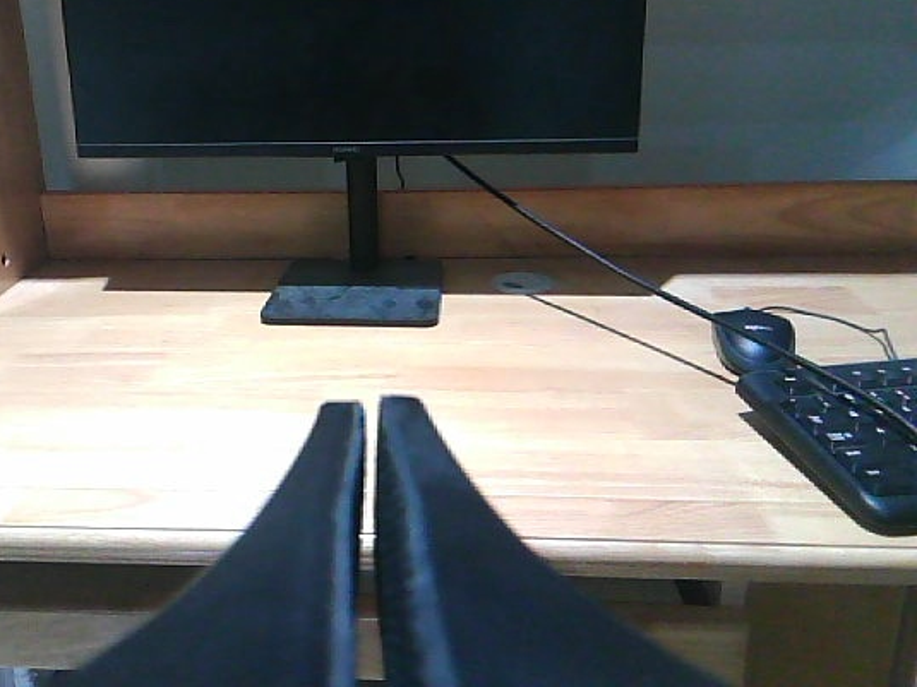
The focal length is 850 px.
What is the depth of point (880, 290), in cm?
85.4
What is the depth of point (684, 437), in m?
0.601
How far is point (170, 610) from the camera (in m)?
0.069
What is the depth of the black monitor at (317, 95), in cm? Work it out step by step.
Actual size ≈ 53.3 cm
Opposite edges: (71, 95), (640, 95)
Size in pixels = 640 - 71 = 569 px
Distance = focal length × actual size / size in pixels = 850 × 53.3 / 569 = 79.6 cm
